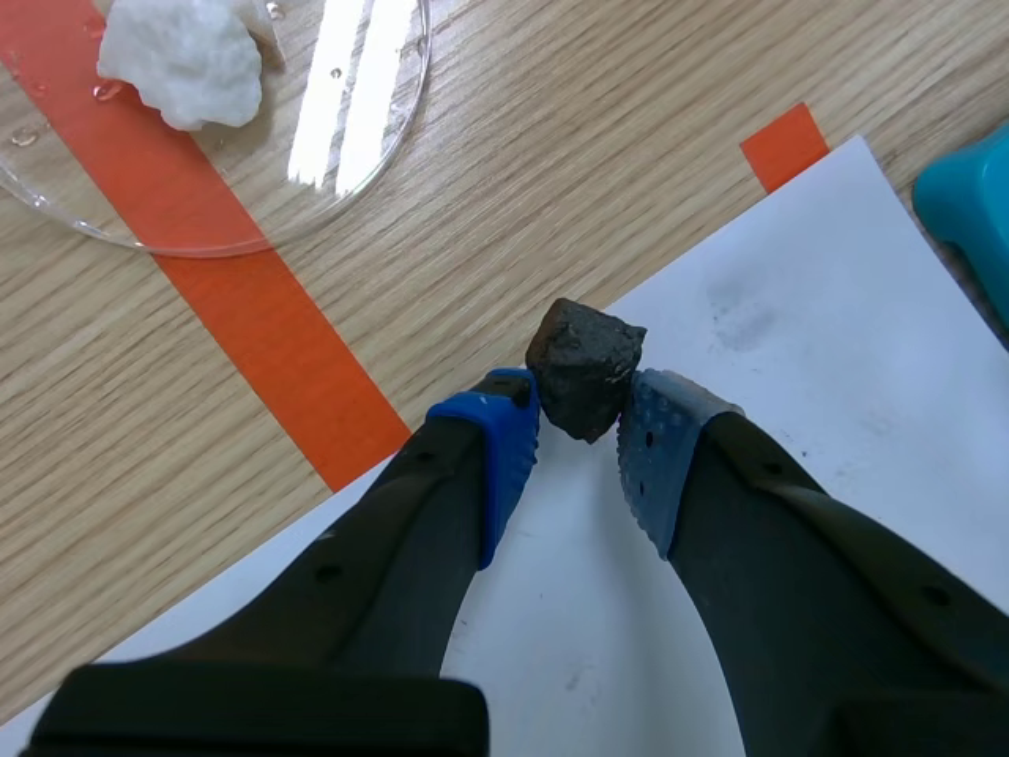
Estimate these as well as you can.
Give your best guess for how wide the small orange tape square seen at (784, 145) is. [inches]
~0.5 in
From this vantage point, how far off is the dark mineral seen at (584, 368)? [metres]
~0.132 m
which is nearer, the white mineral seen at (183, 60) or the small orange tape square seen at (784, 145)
the white mineral
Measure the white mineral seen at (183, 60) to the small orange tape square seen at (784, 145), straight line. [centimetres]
~12.4 cm
